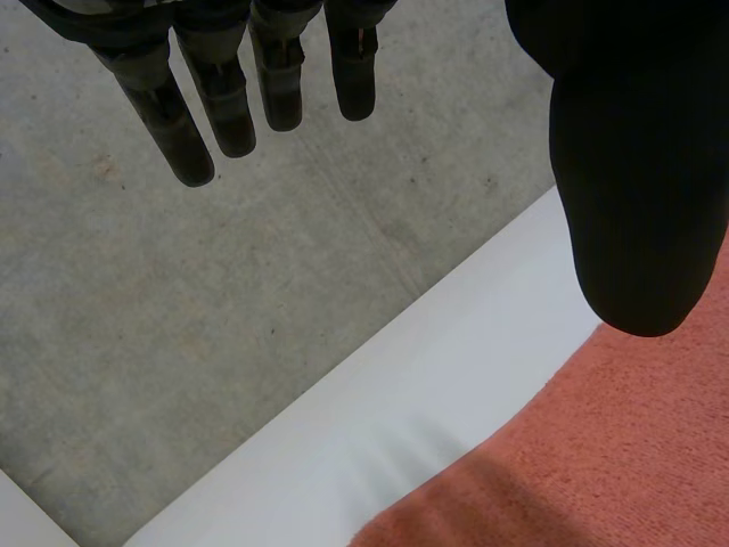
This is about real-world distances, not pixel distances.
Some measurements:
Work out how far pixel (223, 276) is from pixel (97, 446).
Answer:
0.275 meters
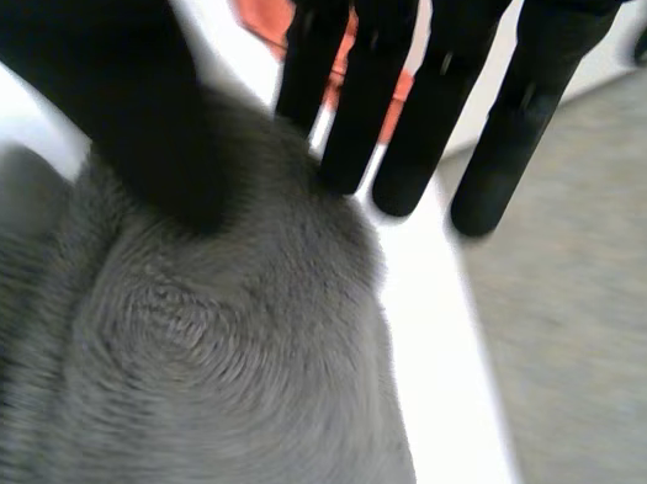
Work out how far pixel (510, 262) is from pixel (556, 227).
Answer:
0.084 meters
